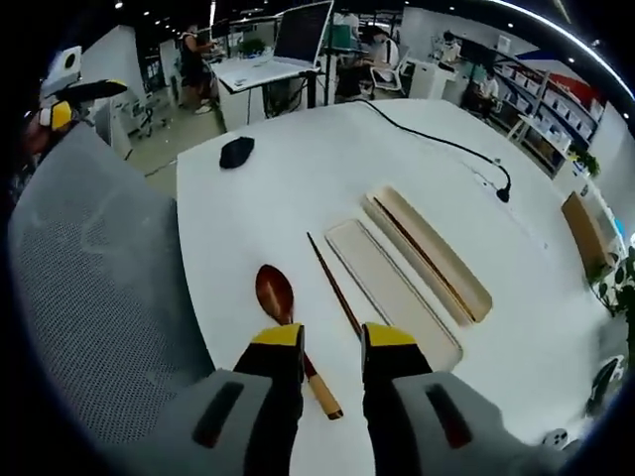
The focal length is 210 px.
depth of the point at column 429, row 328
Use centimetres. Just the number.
20.9

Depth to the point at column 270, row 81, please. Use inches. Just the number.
18.0

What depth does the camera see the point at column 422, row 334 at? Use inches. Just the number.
8.1

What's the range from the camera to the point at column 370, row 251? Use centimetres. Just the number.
27.2

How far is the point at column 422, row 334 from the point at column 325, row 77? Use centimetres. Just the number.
211.3

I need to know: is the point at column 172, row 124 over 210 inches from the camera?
nope

